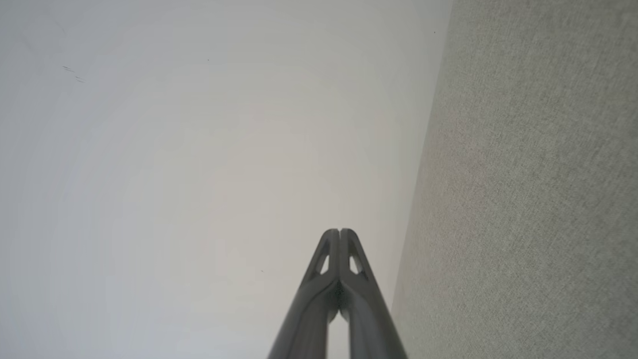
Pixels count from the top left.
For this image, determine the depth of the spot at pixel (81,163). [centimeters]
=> 52.9cm
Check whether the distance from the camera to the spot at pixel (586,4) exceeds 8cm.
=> Yep
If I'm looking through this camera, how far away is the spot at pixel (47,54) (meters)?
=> 0.449m
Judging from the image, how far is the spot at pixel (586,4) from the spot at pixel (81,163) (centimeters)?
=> 69.8cm
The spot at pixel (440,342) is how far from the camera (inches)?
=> 11.6in
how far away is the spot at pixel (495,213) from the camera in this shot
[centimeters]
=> 19.7cm
